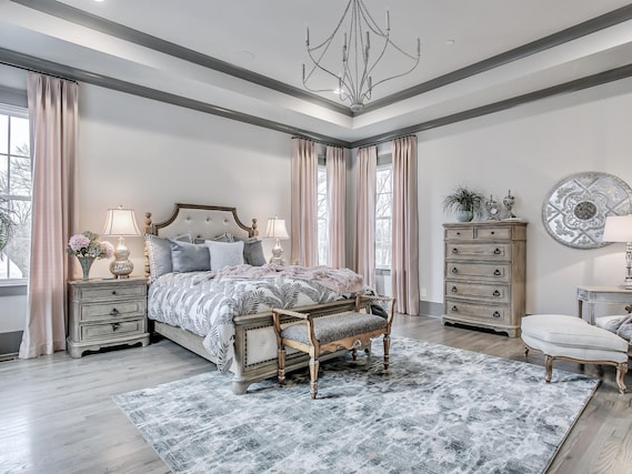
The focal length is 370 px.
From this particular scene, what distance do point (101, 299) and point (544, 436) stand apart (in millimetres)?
3919

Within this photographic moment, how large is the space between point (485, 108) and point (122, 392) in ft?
17.6

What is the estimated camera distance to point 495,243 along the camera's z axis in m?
4.67

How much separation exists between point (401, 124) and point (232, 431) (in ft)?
16.6

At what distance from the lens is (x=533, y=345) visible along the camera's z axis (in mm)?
3306

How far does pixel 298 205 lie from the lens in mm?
6153

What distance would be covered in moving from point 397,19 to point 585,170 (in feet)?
9.14

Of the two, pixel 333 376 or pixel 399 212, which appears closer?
pixel 333 376

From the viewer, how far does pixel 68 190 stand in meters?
3.98

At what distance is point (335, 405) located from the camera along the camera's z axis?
102 inches

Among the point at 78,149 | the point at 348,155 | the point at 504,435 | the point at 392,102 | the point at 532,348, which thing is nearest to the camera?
the point at 504,435

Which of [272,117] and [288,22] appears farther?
[272,117]

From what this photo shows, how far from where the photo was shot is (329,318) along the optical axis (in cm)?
321

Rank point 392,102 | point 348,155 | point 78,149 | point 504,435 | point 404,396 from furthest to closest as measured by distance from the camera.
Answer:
point 348,155 → point 392,102 → point 78,149 → point 404,396 → point 504,435

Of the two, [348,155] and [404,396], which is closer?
[404,396]

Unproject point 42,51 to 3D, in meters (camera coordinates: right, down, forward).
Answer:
(-2.68, -1.82, 3.61)

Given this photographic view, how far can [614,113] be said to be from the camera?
4153mm

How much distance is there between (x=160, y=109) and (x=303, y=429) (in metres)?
4.18

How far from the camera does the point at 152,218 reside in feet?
15.3

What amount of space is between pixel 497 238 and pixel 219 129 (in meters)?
4.02

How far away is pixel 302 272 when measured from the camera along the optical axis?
3.77 meters

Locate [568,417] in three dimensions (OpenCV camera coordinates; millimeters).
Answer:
(1632, 1172, 2422)

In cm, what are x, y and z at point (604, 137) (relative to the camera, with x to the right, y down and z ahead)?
(325, -113, 421)
